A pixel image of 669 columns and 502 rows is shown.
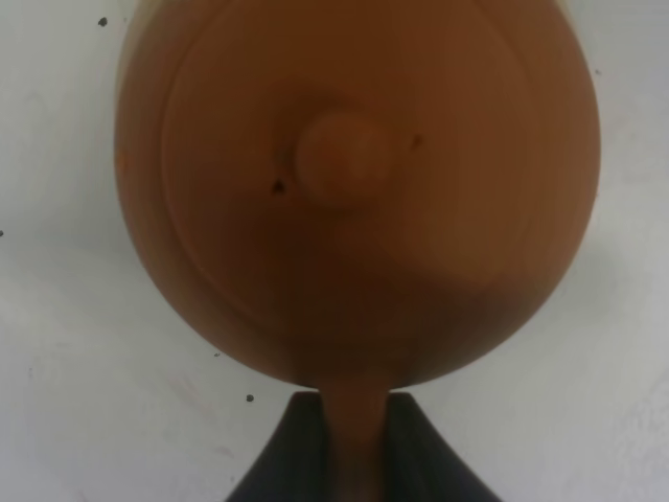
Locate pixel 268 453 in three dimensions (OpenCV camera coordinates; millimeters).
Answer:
(-11, 30, 97)

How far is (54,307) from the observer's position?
19.4 cm

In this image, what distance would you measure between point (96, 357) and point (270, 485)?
0.422 ft

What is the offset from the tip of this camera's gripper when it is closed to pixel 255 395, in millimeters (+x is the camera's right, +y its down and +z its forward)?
(-29, 13, 70)

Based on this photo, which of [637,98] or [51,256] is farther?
[51,256]

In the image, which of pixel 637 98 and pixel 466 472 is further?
pixel 637 98

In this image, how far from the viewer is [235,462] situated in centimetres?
20.1

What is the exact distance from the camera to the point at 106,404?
0.201 m

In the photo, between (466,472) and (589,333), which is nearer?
(466,472)

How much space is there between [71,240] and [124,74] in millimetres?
53

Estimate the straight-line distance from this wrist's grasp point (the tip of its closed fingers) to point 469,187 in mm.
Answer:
60

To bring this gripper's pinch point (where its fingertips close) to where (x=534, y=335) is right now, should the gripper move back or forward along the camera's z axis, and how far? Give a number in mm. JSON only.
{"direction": "forward", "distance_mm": 55}

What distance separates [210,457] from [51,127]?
0.360 feet

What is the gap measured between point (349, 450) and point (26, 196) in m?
0.133

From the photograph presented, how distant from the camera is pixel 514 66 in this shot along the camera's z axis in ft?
0.496

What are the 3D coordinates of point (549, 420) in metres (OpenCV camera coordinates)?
(0.061, 0.048, 0.185)

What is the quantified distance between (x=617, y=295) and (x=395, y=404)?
89 mm

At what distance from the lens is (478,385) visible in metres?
0.185

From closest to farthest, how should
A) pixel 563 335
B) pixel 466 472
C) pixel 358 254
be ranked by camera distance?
pixel 466 472, pixel 358 254, pixel 563 335

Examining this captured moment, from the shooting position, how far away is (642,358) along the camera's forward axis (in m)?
0.176

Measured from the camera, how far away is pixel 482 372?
0.602 ft

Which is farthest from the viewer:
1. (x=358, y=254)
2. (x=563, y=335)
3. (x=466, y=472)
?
(x=563, y=335)

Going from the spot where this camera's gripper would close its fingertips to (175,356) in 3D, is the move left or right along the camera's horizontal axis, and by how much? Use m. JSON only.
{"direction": "left", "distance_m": 0.053}

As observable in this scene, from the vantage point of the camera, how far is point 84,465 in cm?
21.0

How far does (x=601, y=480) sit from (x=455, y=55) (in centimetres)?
13.0

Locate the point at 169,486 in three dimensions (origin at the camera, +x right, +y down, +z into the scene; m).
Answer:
(-0.055, 0.075, 0.207)

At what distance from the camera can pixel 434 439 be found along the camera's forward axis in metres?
0.100
